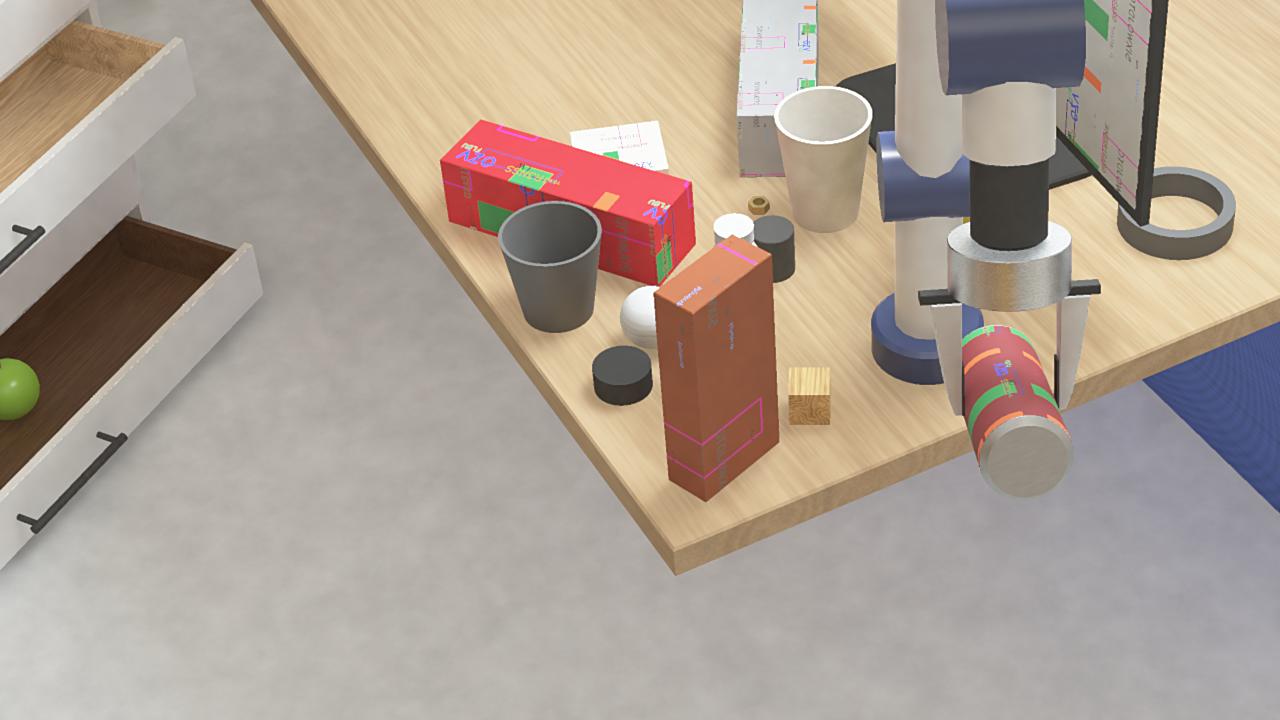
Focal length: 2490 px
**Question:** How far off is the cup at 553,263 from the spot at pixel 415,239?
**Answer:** 1.28 m.

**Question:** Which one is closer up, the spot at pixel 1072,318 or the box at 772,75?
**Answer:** The spot at pixel 1072,318.

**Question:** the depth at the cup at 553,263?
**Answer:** 1.97 m.

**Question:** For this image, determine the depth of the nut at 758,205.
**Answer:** 2.13 m.

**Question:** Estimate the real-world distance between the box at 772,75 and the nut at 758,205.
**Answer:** 0.12 m.

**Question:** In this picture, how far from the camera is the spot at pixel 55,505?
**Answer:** 2.81 m.

